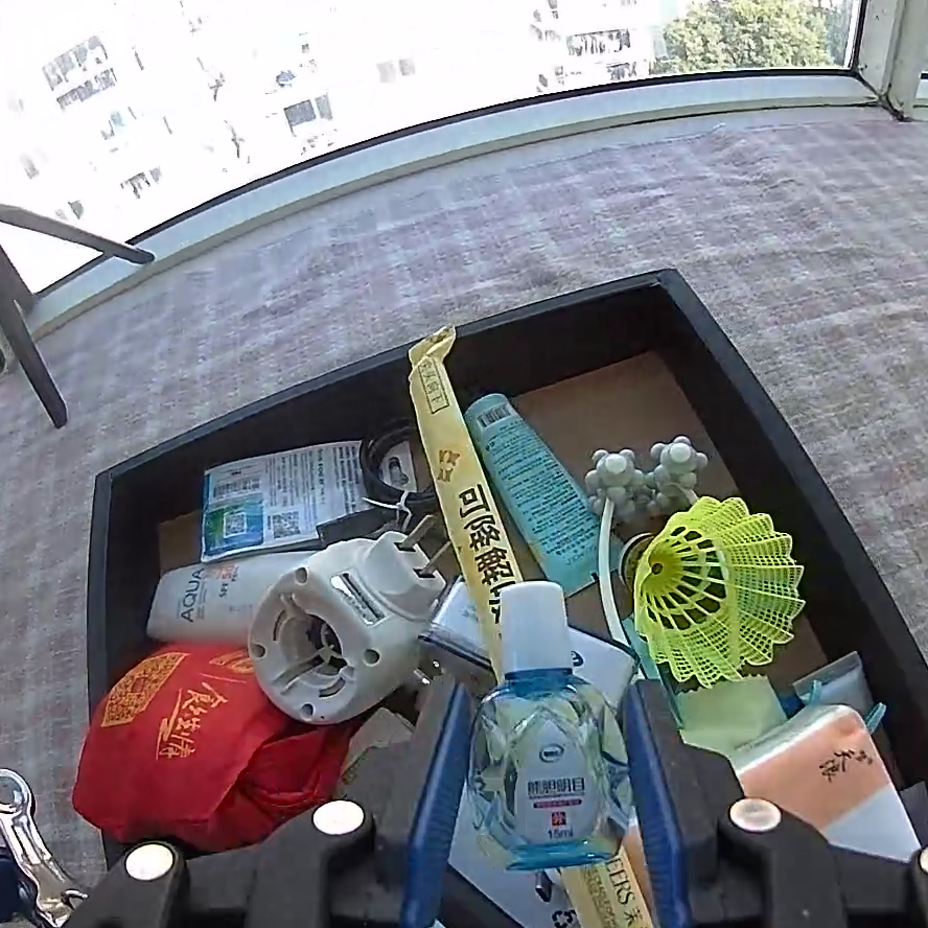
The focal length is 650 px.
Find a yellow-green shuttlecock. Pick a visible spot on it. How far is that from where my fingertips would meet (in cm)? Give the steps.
Where the fingertips would meet: pixel (551, 705), depth ~ 12.9 cm
Yellow-green shuttlecock: pixel (720, 574), depth ~ 20.1 cm
Forward = object depth - fingertip depth = 20.1 - 12.9 = 7.2 cm
Right of the fingertips ~ 5.5 cm
Down from the fingertips ~ -2.2 cm
Distance = sqrt(forward**2 + right**2 + down**2) = sqrt(7.2**2 + 5.5**2 + (-2.2)**2) = 9.3 cm
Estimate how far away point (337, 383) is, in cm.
28.6
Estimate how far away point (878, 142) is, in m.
0.447
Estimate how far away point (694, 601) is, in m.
0.201
